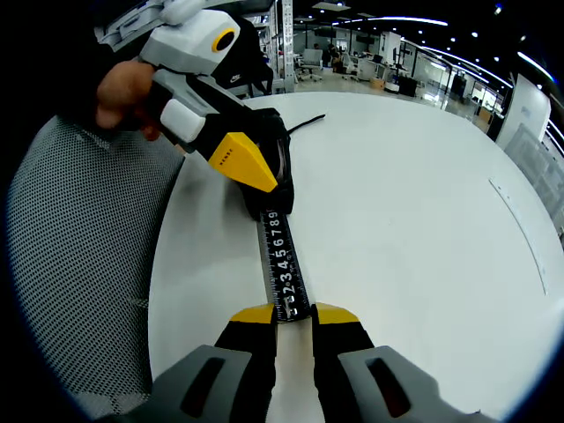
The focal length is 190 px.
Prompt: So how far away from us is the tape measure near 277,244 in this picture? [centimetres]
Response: 14.1 centimetres

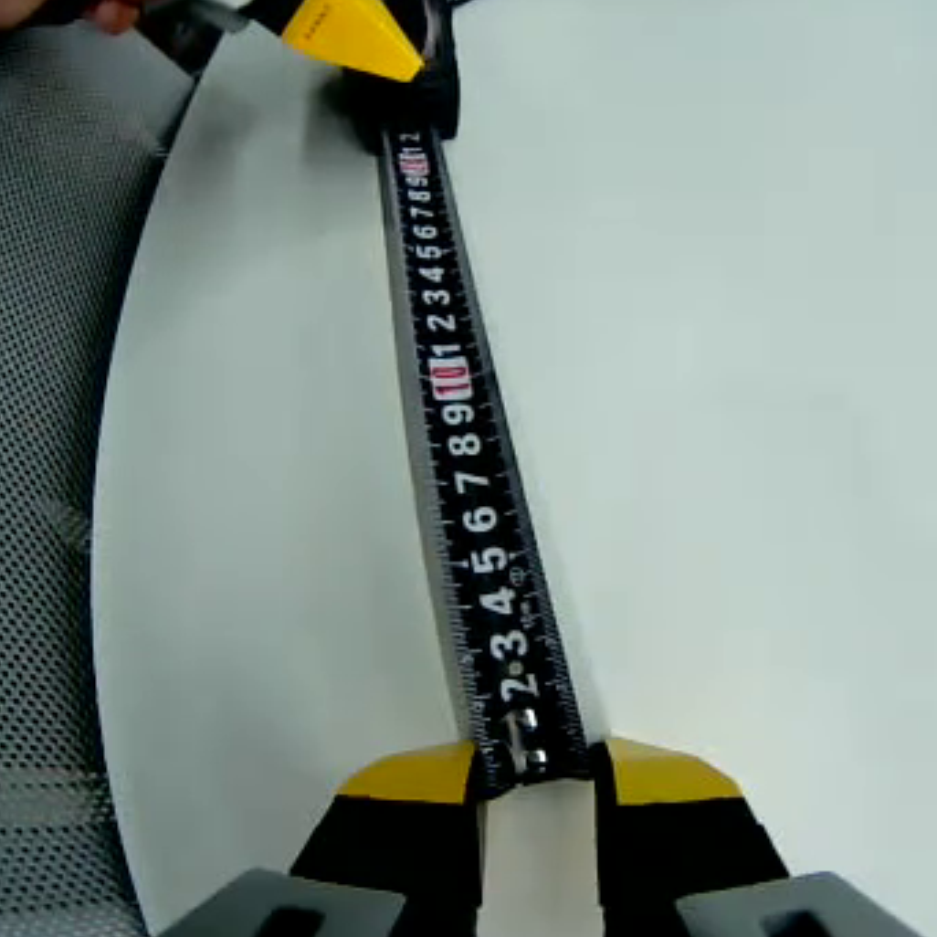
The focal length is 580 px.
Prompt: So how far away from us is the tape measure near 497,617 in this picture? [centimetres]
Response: 12.9 centimetres

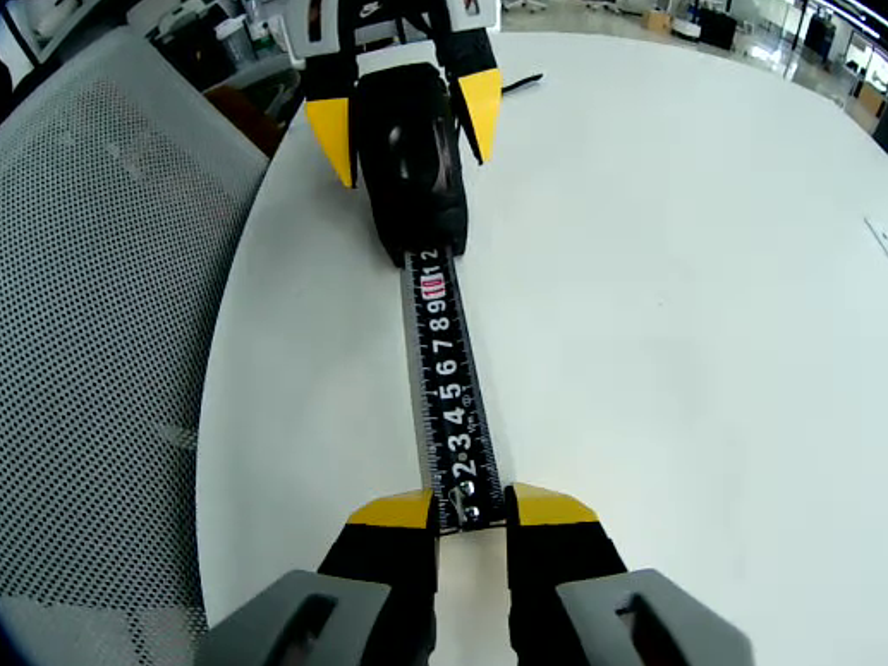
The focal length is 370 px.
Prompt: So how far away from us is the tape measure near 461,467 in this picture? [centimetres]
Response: 11.8 centimetres

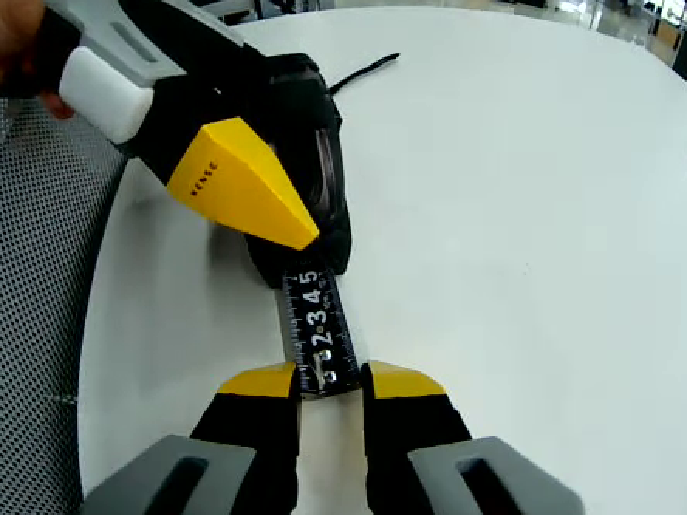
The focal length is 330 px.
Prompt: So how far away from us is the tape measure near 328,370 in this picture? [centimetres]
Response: 11.1 centimetres

